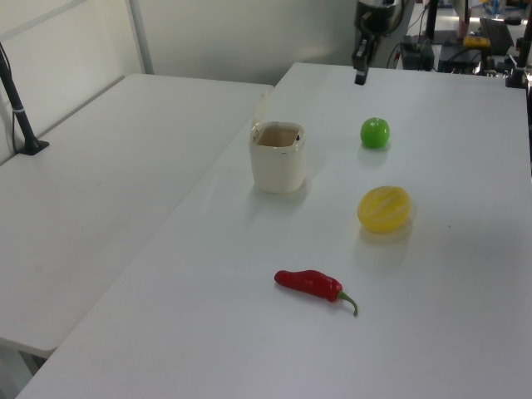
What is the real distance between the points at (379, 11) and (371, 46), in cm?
7.7
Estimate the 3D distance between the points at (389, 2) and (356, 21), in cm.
8.2
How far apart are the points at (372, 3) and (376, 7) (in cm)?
1.7
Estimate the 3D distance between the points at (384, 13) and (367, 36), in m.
0.052
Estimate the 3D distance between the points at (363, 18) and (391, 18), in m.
0.055
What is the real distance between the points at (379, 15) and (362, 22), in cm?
3.7
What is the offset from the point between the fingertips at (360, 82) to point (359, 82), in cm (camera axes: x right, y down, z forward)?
-0.4, 0.3, -1.4
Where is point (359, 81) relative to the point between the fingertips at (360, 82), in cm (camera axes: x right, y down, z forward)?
-0.5, 0.2, -1.6
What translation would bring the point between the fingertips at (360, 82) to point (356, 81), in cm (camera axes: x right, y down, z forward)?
-1.2, -0.1, -1.3
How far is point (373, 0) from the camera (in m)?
0.955
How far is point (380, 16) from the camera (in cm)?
97.9
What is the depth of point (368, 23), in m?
0.992
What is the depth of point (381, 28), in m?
0.998
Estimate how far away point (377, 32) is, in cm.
100.1
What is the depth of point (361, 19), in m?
0.998
